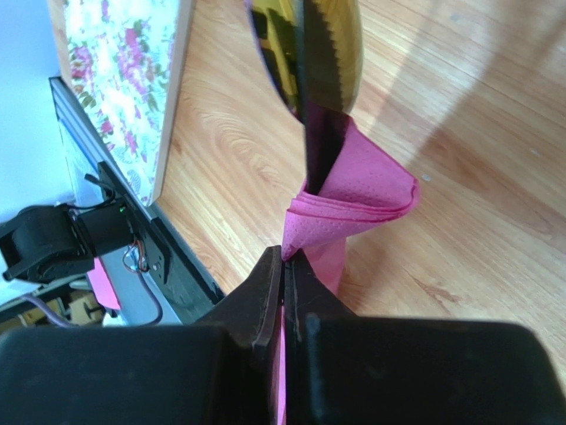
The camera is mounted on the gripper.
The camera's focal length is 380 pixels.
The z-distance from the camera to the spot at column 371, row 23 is 16.5 cm.
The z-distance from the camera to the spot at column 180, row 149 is 35.4 cm.
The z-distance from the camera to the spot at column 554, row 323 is 15.1 cm.
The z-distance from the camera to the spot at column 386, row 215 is 10.7 cm.
